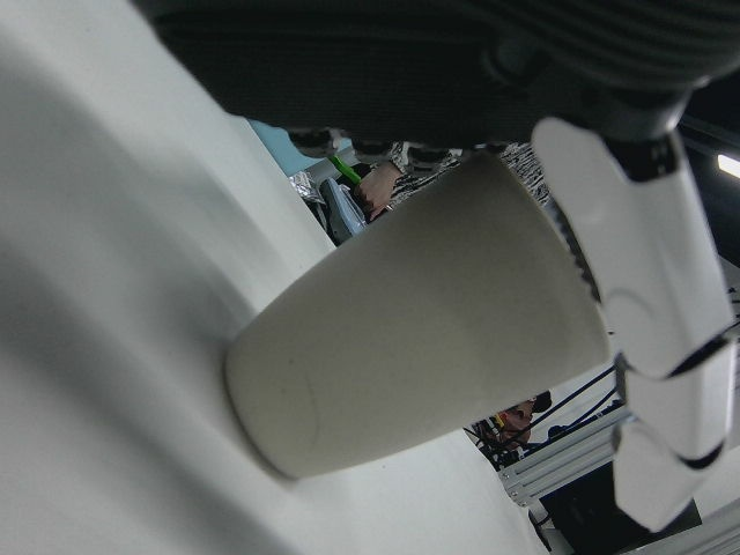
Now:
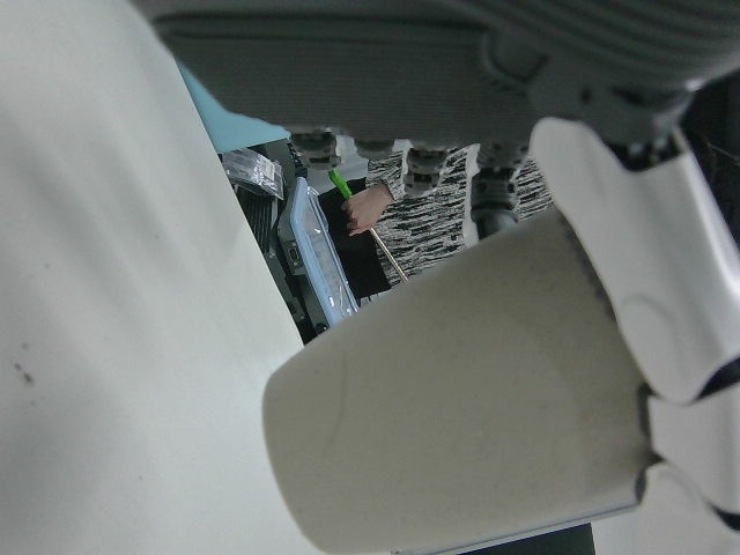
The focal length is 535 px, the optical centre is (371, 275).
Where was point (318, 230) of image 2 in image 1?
[358, 223]
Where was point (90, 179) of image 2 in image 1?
[245, 226]
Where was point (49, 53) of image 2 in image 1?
[180, 124]
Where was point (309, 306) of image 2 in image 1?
hidden
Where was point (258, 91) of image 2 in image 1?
on the gripper
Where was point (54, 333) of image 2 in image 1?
hidden
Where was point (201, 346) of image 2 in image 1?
hidden
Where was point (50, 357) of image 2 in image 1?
hidden
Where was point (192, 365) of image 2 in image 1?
hidden
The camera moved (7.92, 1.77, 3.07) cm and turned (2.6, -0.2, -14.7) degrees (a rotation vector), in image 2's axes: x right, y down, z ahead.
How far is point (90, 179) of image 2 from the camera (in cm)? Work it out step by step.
Match in image 1: (245, 226)
Lens distortion: small
With the camera's turn undone = (245, 226) rotated by (-2.6, 0.2, 14.7) degrees = (261, 220)
Parallax in x = 261 − 90 = 171 px
Pixels from centre = 261 − 371 = -110 px
Depth = (focal length × move right − pixels from centre × move ahead) ÷ parallax = (535 × 7.92 − (-110) × 3.07) ÷ 171 = (4237.2 − (-337.7)) ÷ 171 = 4574.9 ÷ 171 = 26.8 cm
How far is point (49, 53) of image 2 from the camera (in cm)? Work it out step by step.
Match in image 1: (180, 124)
Lens distortion: small
With the camera's turn undone = (180, 124) rotated by (-2.6, 0.2, 14.7) degrees = (225, 107)
Parallax in x = 225 − 49 = 176 px
Pixels from centre = 225 − 371 = -146 px
Depth = (focal length × move right − pixels from centre × move ahead) ÷ parallax = (535 × 7.92 − (-146) × 3.07) ÷ 176 = (4237.2 − (-448.22)) ÷ 176 = 4685.42 ÷ 176 = 26.6 cm
